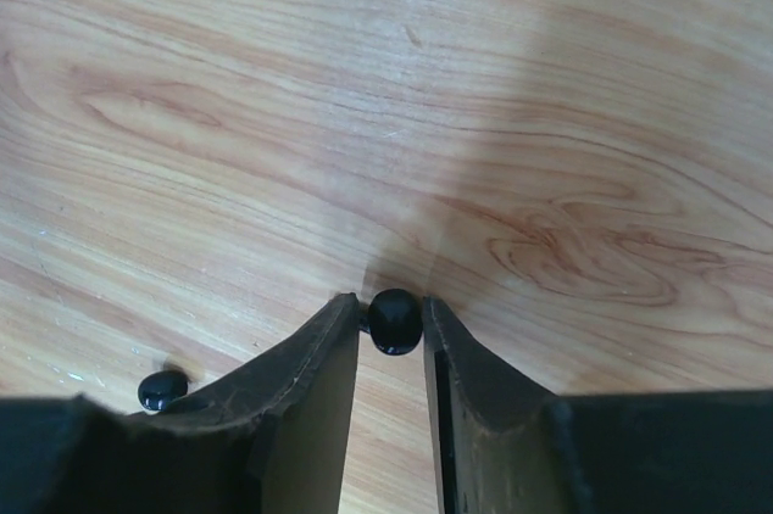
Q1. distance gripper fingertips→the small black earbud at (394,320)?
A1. 0.2 in

